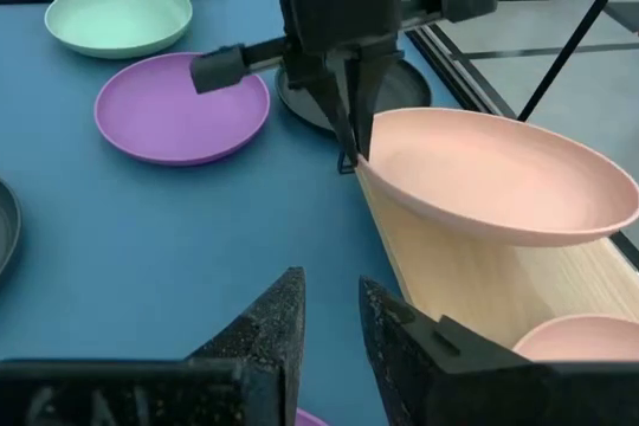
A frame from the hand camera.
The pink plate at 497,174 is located 29 cm from the end effector's fingertips.
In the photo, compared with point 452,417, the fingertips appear higher.
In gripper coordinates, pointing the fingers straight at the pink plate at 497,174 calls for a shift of 17 cm right and 3 cm down.
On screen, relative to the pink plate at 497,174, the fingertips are lower.
